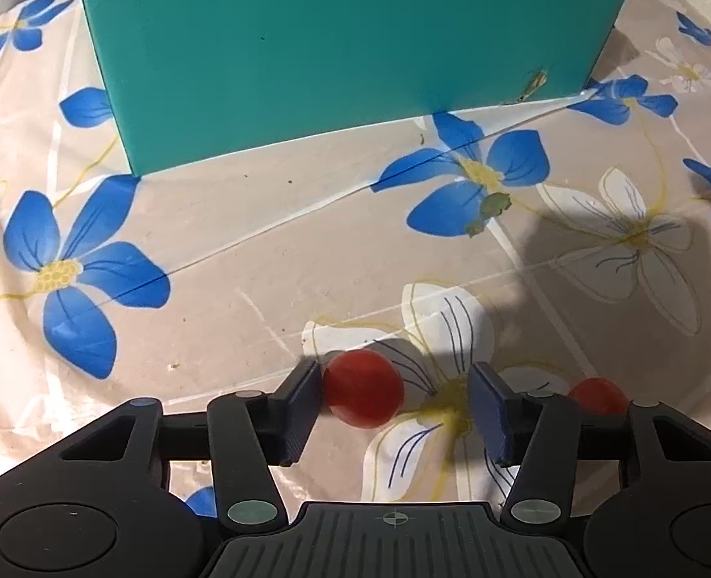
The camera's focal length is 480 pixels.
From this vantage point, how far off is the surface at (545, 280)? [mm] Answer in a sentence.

The surface at (545, 280) lies at roughly 201 mm from the camera.

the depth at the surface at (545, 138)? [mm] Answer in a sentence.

The distance from the camera to the surface at (545, 138) is 250 mm.

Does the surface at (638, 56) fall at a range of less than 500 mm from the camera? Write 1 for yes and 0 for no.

1

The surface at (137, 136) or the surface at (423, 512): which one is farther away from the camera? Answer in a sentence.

Between the surface at (137, 136) and the surface at (423, 512), the more distant from the lens is the surface at (137, 136).

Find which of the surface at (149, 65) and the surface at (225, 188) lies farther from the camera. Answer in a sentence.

Between the surface at (225, 188) and the surface at (149, 65), the one that lies farther from the camera is the surface at (225, 188).

